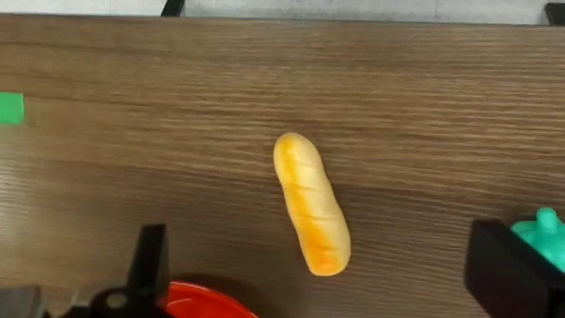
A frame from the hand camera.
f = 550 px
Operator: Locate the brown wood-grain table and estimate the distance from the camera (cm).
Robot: (x=101, y=160), 40.1 centimeters
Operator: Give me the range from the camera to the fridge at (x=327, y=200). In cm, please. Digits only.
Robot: can't see any fridge
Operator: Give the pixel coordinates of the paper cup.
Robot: not in the image
